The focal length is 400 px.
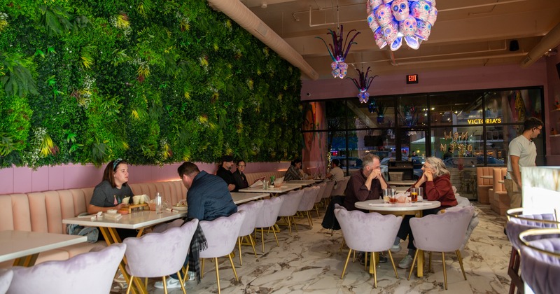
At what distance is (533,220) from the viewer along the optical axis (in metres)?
2.33

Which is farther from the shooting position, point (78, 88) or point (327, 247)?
point (327, 247)

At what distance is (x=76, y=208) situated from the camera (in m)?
4.60

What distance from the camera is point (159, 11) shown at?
611 cm

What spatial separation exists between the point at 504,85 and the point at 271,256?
10329 mm

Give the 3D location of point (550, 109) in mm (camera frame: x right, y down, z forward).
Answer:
(8008, -1109, 11719)

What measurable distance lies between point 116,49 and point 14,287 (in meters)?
3.83

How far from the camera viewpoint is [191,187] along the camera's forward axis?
4.32 metres

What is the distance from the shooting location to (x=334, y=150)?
13.9 m

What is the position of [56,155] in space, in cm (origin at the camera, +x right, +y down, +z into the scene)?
(-255, 10, 451)

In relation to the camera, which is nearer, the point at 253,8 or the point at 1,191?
the point at 1,191

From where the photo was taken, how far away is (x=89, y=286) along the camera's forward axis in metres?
2.39

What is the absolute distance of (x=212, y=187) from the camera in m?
4.37

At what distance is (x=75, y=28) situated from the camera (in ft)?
15.1

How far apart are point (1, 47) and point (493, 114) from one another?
12.9m

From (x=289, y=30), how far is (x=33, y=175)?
7397mm

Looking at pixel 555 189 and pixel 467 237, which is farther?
pixel 467 237

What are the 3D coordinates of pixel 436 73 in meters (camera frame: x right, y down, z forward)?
(5.11, -2.39, 12.93)

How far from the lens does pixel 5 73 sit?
3861 mm

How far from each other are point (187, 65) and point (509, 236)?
5.52 meters

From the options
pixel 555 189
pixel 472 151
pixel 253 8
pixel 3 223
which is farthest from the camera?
pixel 472 151

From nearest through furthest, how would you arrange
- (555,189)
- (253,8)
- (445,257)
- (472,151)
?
(555,189), (445,257), (253,8), (472,151)

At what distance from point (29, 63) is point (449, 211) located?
15.4ft
